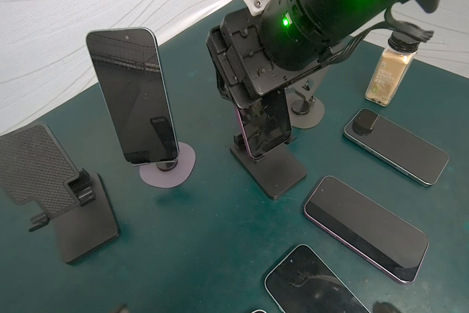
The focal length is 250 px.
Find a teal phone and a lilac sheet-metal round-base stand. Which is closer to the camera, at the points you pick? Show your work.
Teal phone: pixel (130, 93), depth: about 28.5 cm
Lilac sheet-metal round-base stand: pixel (169, 176), depth: about 37.6 cm
Compare the depths: 28.5 < 37.6
Answer: teal phone
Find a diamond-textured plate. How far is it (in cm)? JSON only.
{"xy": [30, 164], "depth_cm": 26.9}
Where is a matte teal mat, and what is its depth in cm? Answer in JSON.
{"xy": [188, 251], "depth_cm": 31.7}
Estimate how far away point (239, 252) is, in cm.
31.5
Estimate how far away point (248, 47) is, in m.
0.21
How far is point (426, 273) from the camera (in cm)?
29.5
